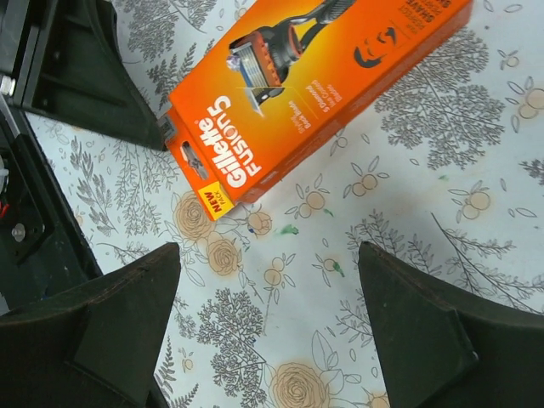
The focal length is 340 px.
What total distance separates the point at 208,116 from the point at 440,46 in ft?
0.500

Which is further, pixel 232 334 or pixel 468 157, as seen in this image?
pixel 232 334

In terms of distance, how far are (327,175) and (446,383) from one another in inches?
6.23

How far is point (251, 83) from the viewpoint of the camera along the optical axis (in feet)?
0.724

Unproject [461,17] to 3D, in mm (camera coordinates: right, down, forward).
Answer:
(103, -103, 179)

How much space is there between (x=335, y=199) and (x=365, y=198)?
19mm

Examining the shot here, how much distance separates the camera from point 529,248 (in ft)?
0.568

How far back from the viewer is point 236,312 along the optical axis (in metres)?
0.244

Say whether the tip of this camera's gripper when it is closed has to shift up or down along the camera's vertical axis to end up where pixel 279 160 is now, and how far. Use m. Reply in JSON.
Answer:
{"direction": "up", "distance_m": 0.049}

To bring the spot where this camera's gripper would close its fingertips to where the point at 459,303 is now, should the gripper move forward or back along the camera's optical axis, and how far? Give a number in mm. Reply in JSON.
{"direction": "back", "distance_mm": 69}

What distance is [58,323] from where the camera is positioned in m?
0.065

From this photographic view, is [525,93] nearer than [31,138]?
Yes

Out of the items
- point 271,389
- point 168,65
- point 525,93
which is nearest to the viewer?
point 525,93

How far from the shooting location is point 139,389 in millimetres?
103

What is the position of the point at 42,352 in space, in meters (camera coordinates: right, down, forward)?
(-0.042, 0.026, 0.060)

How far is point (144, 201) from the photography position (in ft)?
0.938

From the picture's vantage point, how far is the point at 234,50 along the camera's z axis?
0.743ft

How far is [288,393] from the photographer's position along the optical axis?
0.225 m

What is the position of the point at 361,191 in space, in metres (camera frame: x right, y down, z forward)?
(0.056, -0.010, 0.211)

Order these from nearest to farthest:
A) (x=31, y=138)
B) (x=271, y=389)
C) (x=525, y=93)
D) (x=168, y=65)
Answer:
(x=525, y=93)
(x=271, y=389)
(x=168, y=65)
(x=31, y=138)

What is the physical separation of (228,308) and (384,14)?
0.215 meters

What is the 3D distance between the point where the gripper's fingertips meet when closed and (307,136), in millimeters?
84

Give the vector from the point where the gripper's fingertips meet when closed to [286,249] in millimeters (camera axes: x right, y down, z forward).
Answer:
(11, 10, 81)

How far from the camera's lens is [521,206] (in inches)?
6.91

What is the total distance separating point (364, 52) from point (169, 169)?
17.2cm

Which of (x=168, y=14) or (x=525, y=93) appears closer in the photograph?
(x=525, y=93)

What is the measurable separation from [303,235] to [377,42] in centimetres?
12.4
